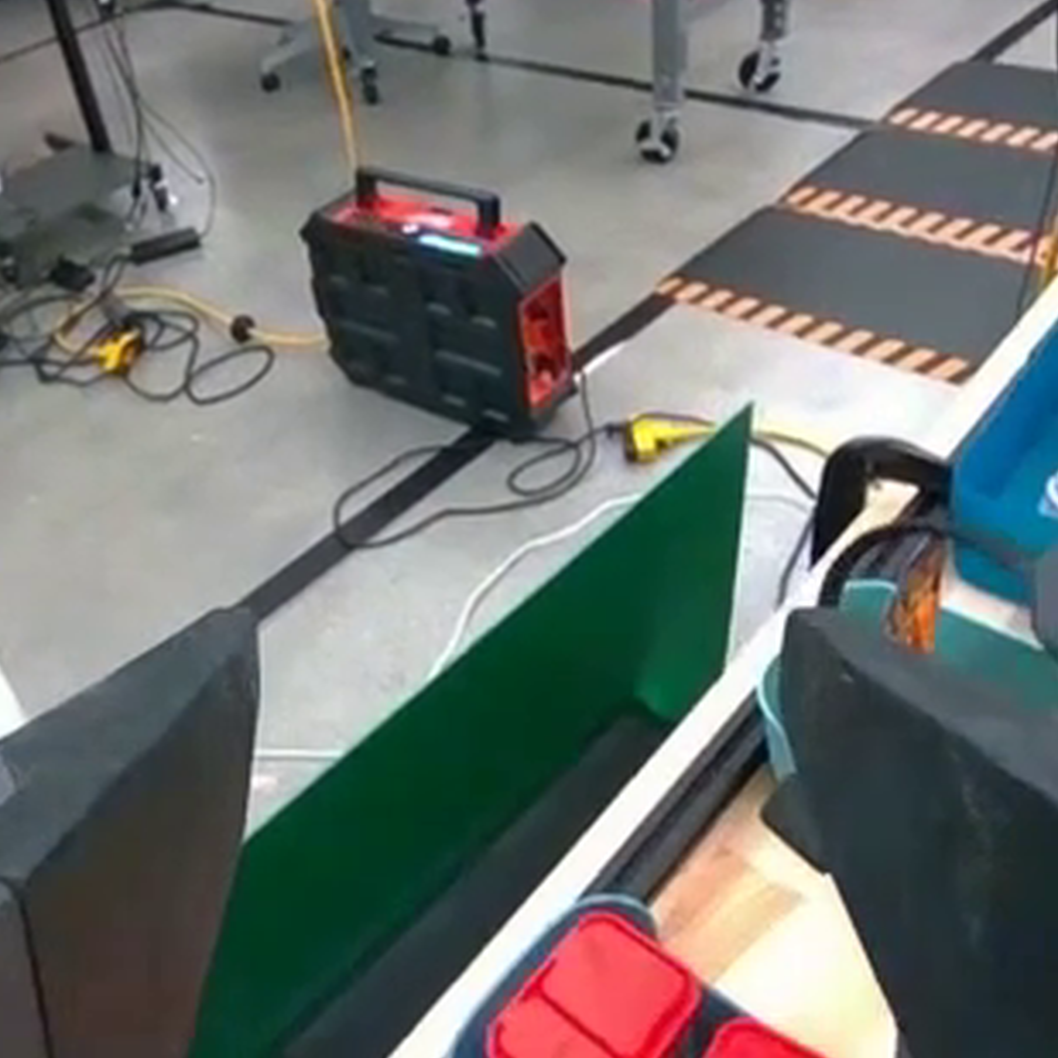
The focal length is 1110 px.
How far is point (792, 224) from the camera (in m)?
2.718
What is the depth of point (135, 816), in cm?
7.3
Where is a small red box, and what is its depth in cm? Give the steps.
Pixel: (600, 1011)
Edge pixels: (522, 987), (700, 987)
Apparent size = 700 - 522 = 178 px
Physical size ≈ 5.8 cm
Depth = focal length × physical size / apparent size = 1110 × 5.8 / 178 = 36.2 cm
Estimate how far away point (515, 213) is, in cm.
298.5
